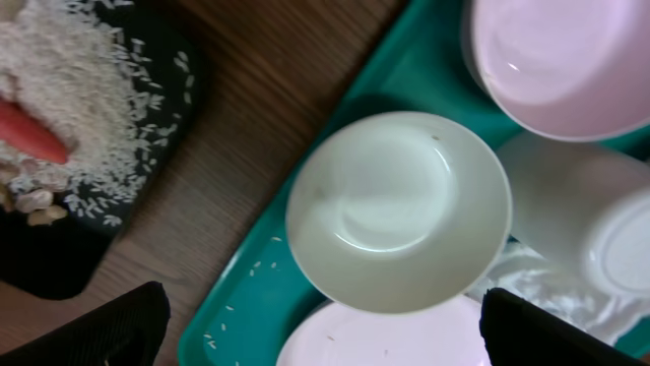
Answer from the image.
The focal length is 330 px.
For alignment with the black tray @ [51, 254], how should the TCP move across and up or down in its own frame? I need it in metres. The sideways and vertical offset from the gripper's axis to the black tray @ [51, 254] is 0.19 meters left and 0.07 meters down.
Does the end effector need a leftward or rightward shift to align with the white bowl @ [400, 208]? Right for the white bowl @ [400, 208].
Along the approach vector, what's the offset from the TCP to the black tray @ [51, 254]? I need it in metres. Around 0.11 meters forward.
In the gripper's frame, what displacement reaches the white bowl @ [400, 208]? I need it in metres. The gripper should go 0.05 meters right, 0.04 meters down and 0.12 meters forward.
